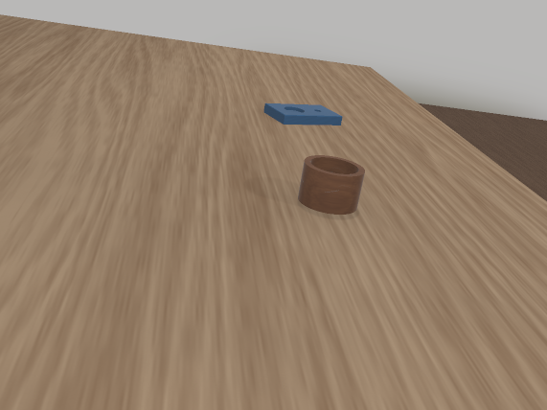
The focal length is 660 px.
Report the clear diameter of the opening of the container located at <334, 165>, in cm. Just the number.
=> 3.1
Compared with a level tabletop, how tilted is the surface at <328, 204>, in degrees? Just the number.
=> 89
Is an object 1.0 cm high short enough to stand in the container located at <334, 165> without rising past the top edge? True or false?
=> True.
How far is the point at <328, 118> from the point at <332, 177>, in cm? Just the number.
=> 22.8
